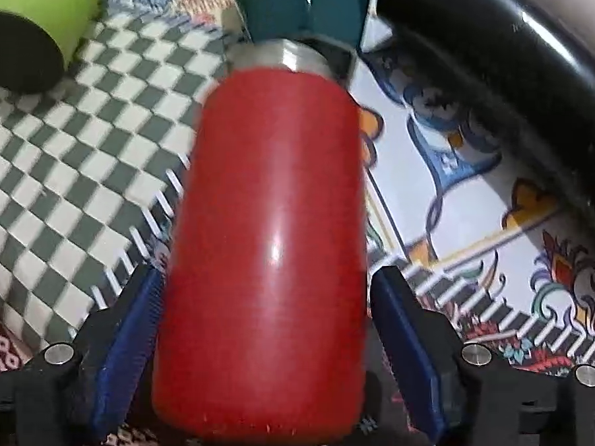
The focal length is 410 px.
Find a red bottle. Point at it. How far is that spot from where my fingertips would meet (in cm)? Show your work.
Where the fingertips would meet: pixel (268, 287), depth ≈ 12.9 cm
Red bottle: pixel (260, 349), depth ≈ 9.0 cm
Forward = object depth - fingertip depth = 9.0 - 12.9 = -3.9 cm
Right of the fingertips ≈ -0.2 cm
Down from the fingertips ≈ 0.4 cm
Total distance = √(forward² + right² + down²) = √((-3.9)² + (-0.2)² + 0.4²) = 3.9 cm
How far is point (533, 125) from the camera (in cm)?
13.8
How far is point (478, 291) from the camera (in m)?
0.143
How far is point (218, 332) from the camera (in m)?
0.093
